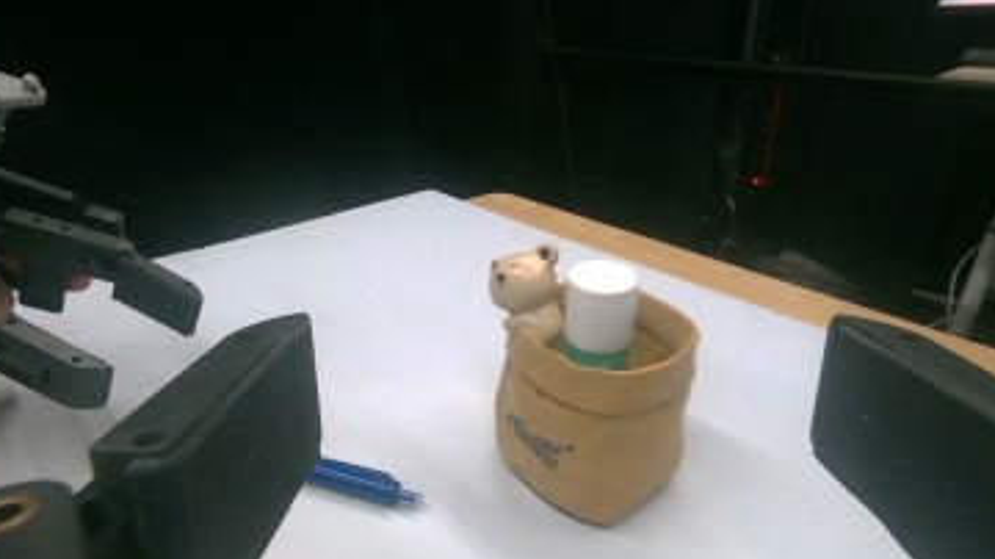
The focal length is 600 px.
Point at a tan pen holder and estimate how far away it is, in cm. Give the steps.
Location: (587, 422)
Edge pixels: (498, 389), (681, 418)
Span in the image = √((681 − 498)² + (418 − 389)²) = 185 px
True span ≈ 7.6 cm
Distance from the camera = focal length × true span ÷ span in the image = 600 × 7.6 ÷ 185 = 24.6 cm
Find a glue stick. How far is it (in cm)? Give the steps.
Location: (603, 280)
Edge pixels: (597, 366), (604, 261)
Span in the image = √((604 − 597)² + (366 − 261)²) = 105 px
True span ≈ 3.8 cm
Distance from the camera = focal length × true span ÷ span in the image = 600 × 3.8 ÷ 105 = 21.7 cm
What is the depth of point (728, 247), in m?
1.93
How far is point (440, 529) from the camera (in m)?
0.25
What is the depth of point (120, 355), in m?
0.36
